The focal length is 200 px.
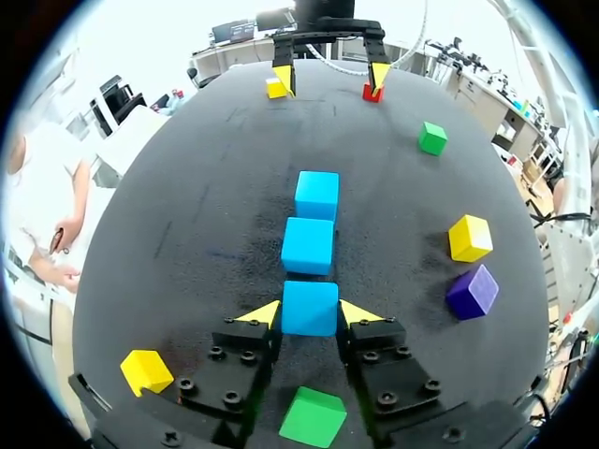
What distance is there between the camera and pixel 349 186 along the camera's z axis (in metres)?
0.181

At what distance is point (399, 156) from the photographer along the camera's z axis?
0.670 ft

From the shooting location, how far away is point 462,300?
107 millimetres

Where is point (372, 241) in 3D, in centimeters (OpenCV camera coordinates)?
(5.1, 1.0, 15.3)

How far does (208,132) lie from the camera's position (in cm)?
24.3

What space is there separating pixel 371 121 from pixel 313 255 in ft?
0.746

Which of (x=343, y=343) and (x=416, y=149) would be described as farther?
(x=416, y=149)

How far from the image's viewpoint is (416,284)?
0.439 ft

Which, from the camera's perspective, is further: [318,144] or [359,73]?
[359,73]

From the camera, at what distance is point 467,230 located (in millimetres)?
123

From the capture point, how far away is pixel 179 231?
16.2cm

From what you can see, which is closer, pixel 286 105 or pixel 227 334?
pixel 227 334

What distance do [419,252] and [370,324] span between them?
0.099 m

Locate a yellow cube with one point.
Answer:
(145, 371)

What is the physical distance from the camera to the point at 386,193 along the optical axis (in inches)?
6.97

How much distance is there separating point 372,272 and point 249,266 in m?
0.094

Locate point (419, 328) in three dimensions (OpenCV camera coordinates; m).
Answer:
(0.083, 0.075, 0.117)

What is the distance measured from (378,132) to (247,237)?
209 mm
